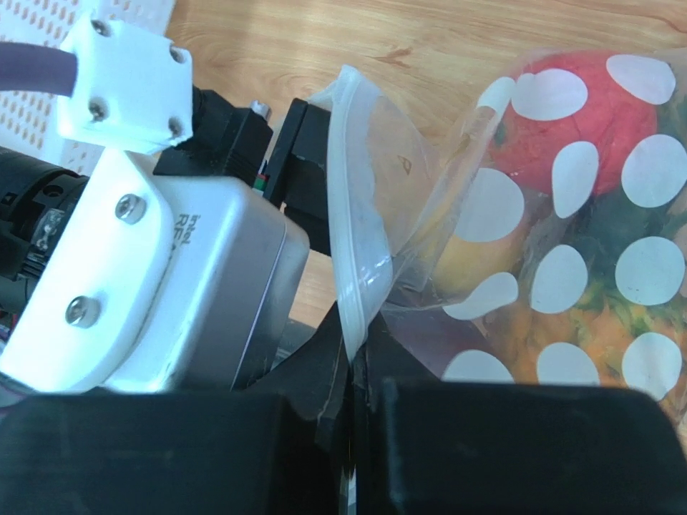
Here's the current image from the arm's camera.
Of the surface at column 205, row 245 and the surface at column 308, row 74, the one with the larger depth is the surface at column 308, row 74.
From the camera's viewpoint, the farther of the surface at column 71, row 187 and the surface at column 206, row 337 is the surface at column 71, row 187.
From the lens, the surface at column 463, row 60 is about 286 millimeters away.
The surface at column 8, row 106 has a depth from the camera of 412 millimeters.
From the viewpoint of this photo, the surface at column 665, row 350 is 201 millimeters away.
